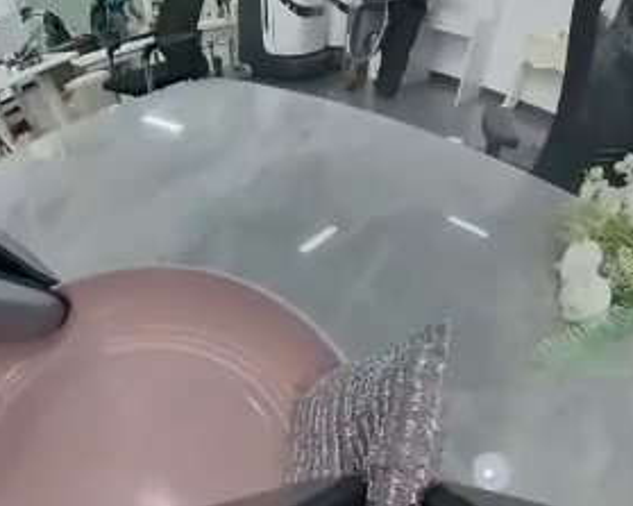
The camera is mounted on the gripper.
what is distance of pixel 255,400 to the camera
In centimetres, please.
Its depth is about 16.1 cm.
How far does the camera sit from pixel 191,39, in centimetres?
192.5 cm from the camera.
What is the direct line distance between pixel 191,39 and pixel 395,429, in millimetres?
Best guess: 2376 mm.
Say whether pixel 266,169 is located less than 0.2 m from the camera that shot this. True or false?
False
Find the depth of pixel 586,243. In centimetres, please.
The depth is 20.6 cm.
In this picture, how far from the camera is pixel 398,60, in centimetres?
277.1 cm or so.
